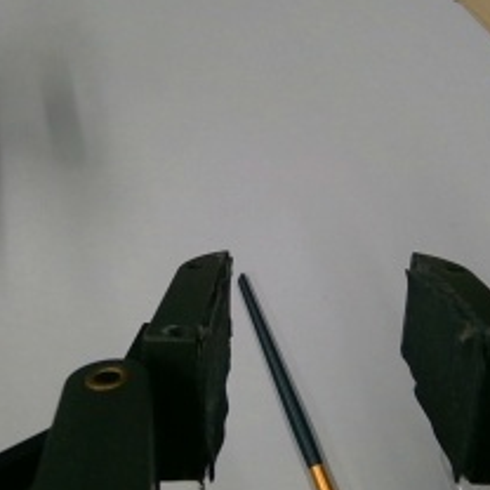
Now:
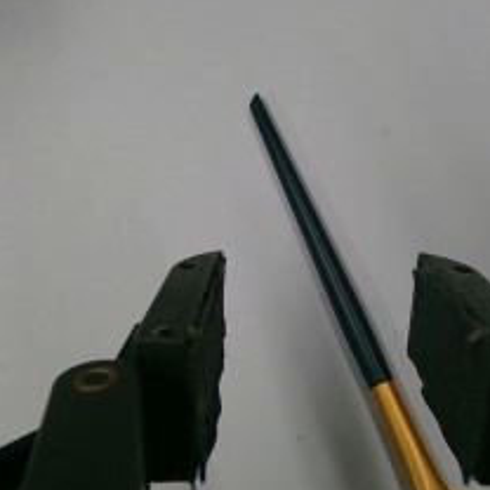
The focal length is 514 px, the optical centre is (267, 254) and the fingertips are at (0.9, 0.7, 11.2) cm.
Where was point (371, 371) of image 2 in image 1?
[308, 455]
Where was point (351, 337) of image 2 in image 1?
[294, 426]
